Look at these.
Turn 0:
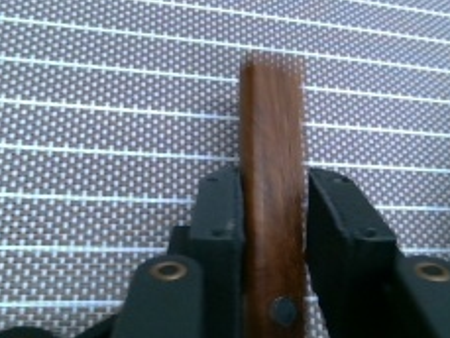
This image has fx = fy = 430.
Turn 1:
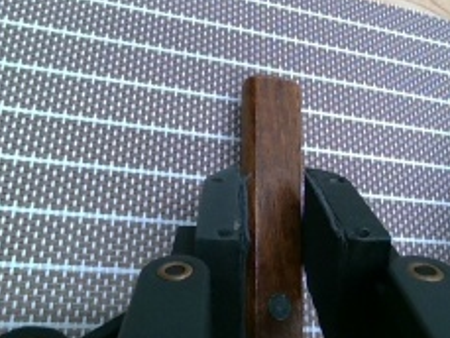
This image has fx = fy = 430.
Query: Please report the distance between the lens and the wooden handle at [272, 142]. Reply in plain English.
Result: The distance from the camera to the wooden handle at [272, 142] is 9.9 centimetres.
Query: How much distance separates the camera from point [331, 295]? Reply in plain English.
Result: From where the picture was taken, point [331, 295] is about 7.7 centimetres away.
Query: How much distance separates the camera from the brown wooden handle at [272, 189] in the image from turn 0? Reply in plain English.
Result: From the lens, the brown wooden handle at [272, 189] in the image from turn 0 is about 9.2 centimetres away.
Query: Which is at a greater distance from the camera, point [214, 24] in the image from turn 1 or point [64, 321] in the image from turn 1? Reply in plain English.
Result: Of point [214, 24] in the image from turn 1 and point [64, 321] in the image from turn 1, the more remote from the camera is point [214, 24] in the image from turn 1.
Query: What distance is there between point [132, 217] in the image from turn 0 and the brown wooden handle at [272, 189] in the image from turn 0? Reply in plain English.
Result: Taking depth into account, point [132, 217] in the image from turn 0 and the brown wooden handle at [272, 189] in the image from turn 0 are 4.0 centimetres apart.
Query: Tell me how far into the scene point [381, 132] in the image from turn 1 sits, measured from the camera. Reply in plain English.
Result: Seen from the camera, point [381, 132] in the image from turn 1 lies at a depth of 13.9 centimetres.
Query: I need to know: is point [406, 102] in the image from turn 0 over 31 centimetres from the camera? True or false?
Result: False
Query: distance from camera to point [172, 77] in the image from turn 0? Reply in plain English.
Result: Point [172, 77] in the image from turn 0 has a depth from the camera of 12.8 centimetres.
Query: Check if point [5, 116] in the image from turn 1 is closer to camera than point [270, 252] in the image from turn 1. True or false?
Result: False
